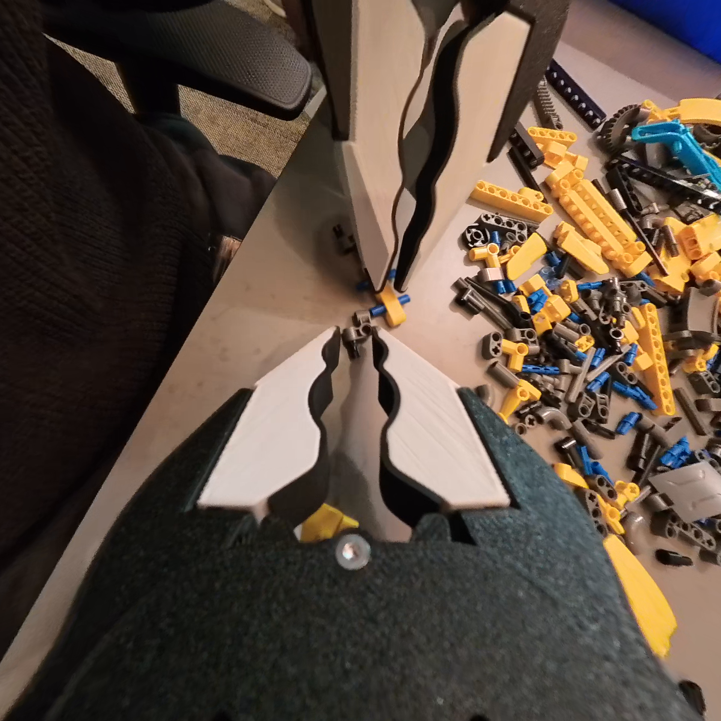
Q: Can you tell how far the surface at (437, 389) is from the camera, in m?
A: 0.096 meters.
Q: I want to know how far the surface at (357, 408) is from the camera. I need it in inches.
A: 6.1 inches.
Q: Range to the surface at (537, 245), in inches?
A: 7.4 inches.
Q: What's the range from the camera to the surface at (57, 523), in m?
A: 0.186 meters.
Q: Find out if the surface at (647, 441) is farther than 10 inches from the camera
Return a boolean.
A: False
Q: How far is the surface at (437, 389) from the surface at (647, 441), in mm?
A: 172 millimeters.
